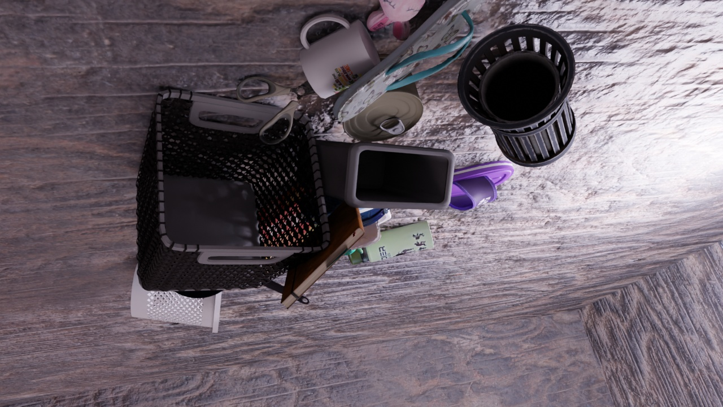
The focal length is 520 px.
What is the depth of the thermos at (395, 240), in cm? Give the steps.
Edges: (346, 255), (431, 233)
Actual span across the line of sight ≈ 23.8 cm
Span in the image = √((431 − 346)² + (255 − 233)²) = 88 px
Depth = focal length × actual span / span in the image = 520 × 23.8 / 88 = 140.6 cm
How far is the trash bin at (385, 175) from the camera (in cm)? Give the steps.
Edges: (321, 173), (452, 179)
Actual span across the line of sight ≈ 22.4 cm
Span in the image = √((452 − 321)² + (179 − 173)²) = 131 px
Depth = focal length × actual span / span in the image = 520 × 22.4 / 131 = 88.9 cm
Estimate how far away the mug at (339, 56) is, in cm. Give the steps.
Edges: (314, 17), (348, 87)
Actual span across the line of sight ≈ 10.6 cm
Span in the image = √((348 − 314)² + (87 − 17)²) = 78 px
Depth = focal length × actual span / span in the image = 520 × 10.6 / 78 = 70.7 cm
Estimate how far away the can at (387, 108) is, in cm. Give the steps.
Edges: (348, 135), (416, 88)
Actual span across the line of sight ≈ 13.1 cm
Span in the image = √((416 − 348)² + (135 − 88)²) = 83 px
Depth = focal length × actual span / span in the image = 520 × 13.1 / 83 = 82.1 cm
